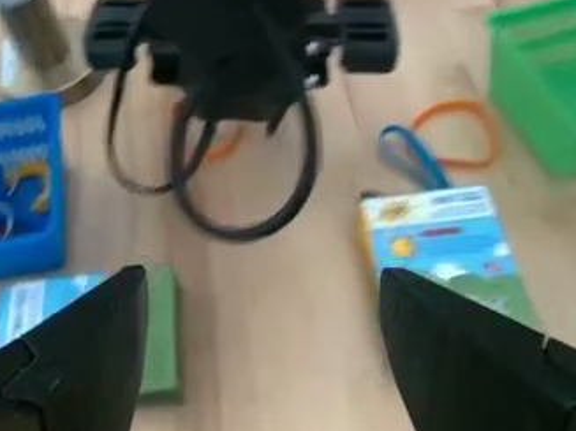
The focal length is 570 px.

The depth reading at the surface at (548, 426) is 66 millimetres.
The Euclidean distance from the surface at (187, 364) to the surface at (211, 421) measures 34 millimetres.
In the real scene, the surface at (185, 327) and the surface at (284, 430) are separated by 79 millimetres, point to point.
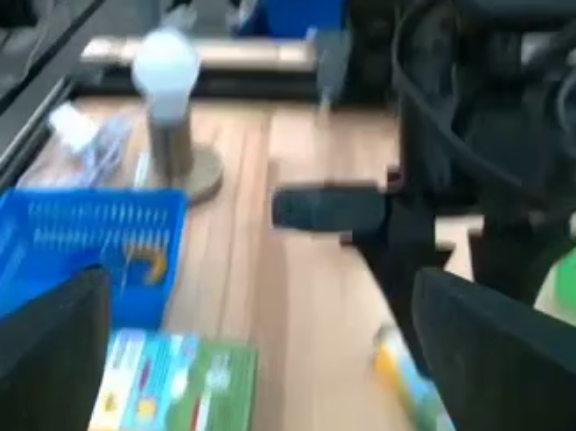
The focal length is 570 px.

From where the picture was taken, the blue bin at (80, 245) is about 470 millimetres away.
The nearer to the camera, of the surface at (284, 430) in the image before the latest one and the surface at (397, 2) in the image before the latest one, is the surface at (284, 430) in the image before the latest one.
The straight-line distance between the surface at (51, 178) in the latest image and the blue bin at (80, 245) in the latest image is 118 millimetres.
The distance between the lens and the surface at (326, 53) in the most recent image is 746 millimetres.
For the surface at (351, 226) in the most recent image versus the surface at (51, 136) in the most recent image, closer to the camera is the surface at (351, 226) in the most recent image.
